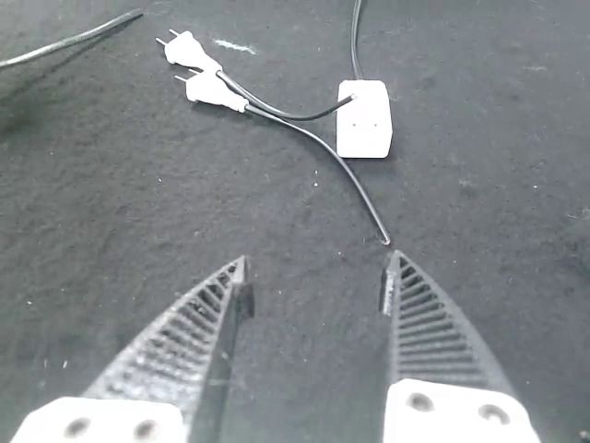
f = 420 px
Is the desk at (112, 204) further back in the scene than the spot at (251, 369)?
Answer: yes
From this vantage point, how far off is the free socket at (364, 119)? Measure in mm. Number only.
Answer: 235
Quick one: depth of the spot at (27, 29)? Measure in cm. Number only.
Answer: 32.1
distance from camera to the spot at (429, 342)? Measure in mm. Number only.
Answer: 95
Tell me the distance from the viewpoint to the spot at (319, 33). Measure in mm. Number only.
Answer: 308
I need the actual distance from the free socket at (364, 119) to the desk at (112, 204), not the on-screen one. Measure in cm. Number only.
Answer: 14.9
